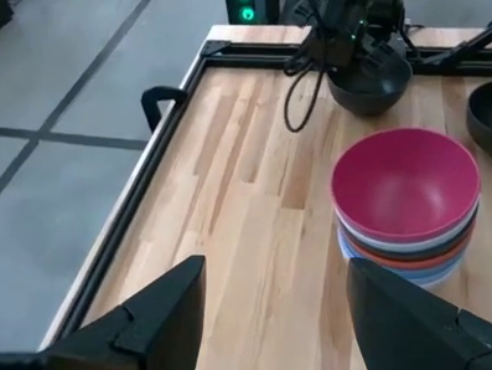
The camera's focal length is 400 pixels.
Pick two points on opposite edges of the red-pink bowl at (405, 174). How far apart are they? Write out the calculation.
Actual span ≈ 14.9 cm
Edges: (332, 190), (479, 180)
Span in the image = √((479 − 332)² + (190 − 180)²) = 147 px
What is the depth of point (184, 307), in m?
0.080
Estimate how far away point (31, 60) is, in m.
2.856
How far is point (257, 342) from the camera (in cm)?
51.3
